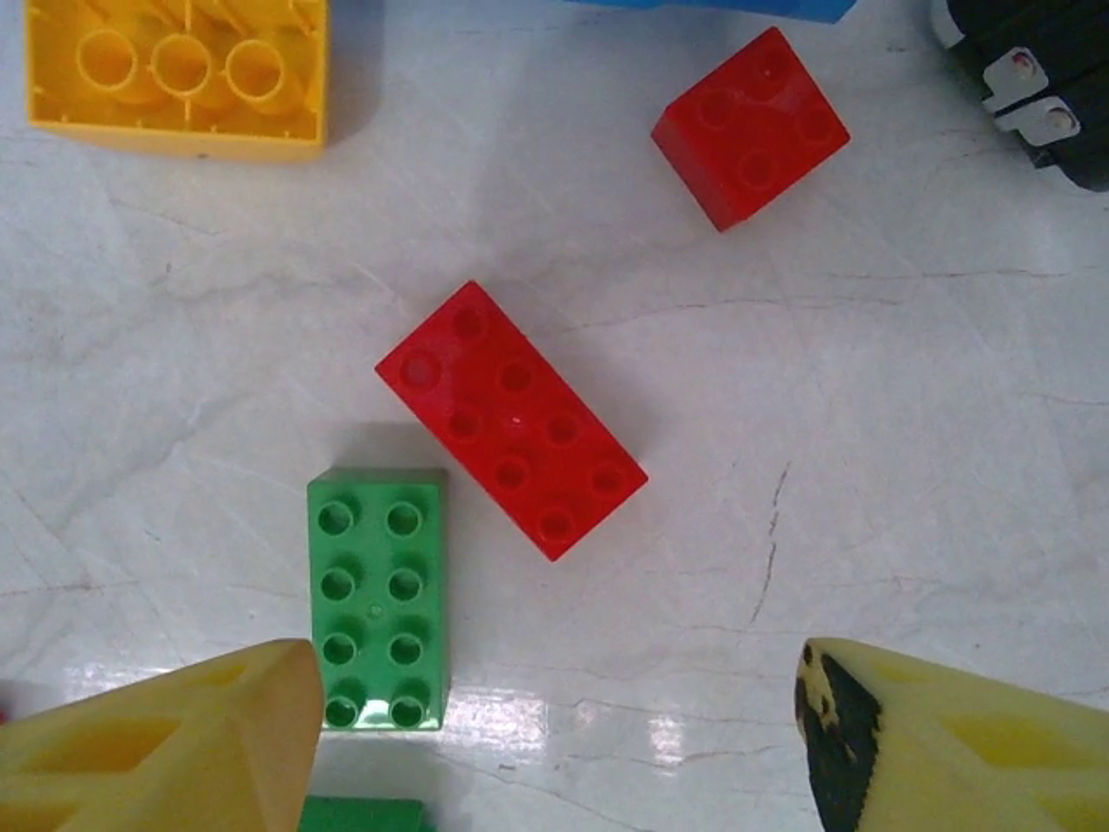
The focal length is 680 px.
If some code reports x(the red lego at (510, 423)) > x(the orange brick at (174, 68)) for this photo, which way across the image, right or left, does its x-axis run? Right
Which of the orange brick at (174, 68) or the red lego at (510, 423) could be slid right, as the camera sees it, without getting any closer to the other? The red lego
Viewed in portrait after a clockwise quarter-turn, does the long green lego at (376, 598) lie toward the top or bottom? Top
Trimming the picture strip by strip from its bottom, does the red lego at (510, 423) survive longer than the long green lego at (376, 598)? Yes
